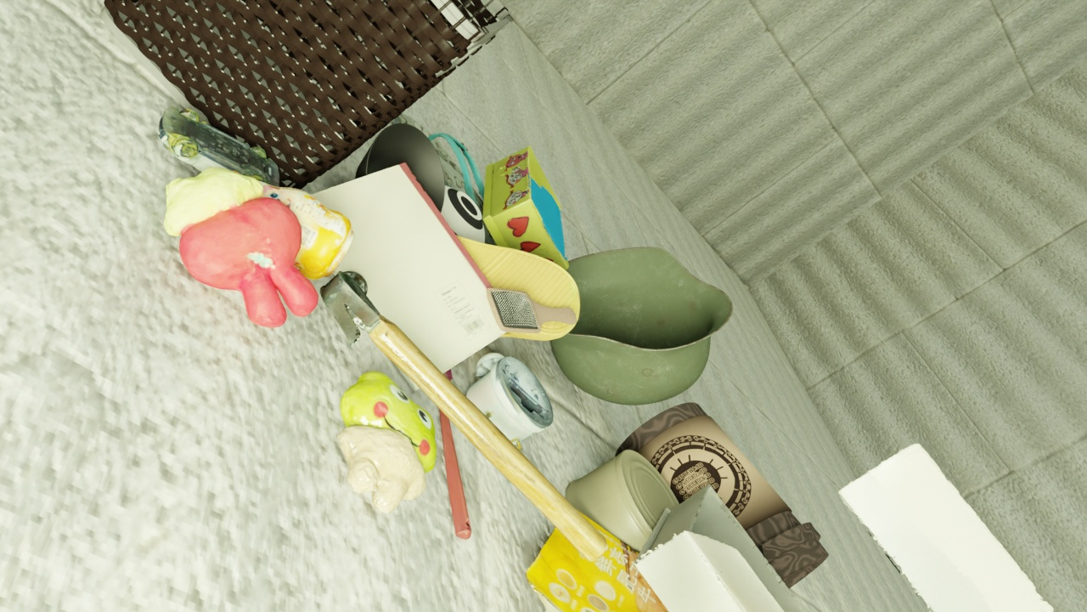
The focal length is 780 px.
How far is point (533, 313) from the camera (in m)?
0.82
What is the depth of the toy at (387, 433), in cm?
58.9
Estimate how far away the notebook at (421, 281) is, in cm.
76.1
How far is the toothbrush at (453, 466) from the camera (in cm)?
69.2
